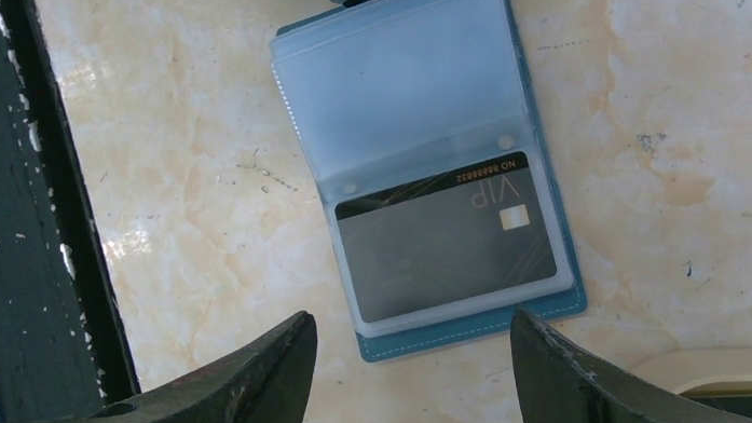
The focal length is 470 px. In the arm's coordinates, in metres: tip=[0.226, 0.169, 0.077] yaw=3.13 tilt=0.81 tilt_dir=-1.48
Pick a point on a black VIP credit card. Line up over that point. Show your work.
Black VIP credit card: pixel (446, 237)
Where the gripper would land: (428, 296)
Offset right in the image ≈ 0.008 m
Offset up in the image ≈ 0.025 m
Image right, in the arm's axes = (cos(yaw), sin(yaw)) = (cos(3.13), sin(3.13)) = (-1.000, 0.012)
Image up, in the arm's axes = (-sin(yaw), cos(yaw)) = (-0.012, -1.000)
Move = offset right × image right + offset up × image up = 0.008 × (-1.000, 0.012) + 0.025 × (-0.012, -1.000) = (-0.008, -0.025) m
Target = tip + move = (0.226, 0.169) + (-0.008, -0.025) = (0.218, 0.144) m
Distance to move = √((-0.008)² + (-0.025)²) = 0.026 m
Already lined up (within 0.02 m)? 0.026 ≥ 0.02, so no
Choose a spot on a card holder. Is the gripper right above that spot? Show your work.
Card holder: pixel (400, 72)
Where the gripper would land: (428, 296)
Offset right in the image ≈ -0.011 m
Offset up in the image ≈ 0.094 m
Image right, in the arm's axes = (cos(yaw), sin(yaw)) = (cos(3.13), sin(3.13)) = (-1.000, 0.012)
Image up, in the arm's axes = (-sin(yaw), cos(yaw)) = (-0.012, -1.000)
Move = offset right × image right + offset up × image up = -0.011 × (-1.000, 0.012) + 0.094 × (-0.012, -1.000) = (0.010, -0.094) m
Target = tip + move = (0.226, 0.169) + (0.010, -0.094) = (0.236, 0.075) m
Distance to move = √(0.010² + (-0.094)²) = 0.095 m
Lined up (within 0.02 m)? 0.095 ≥ 0.02, so no
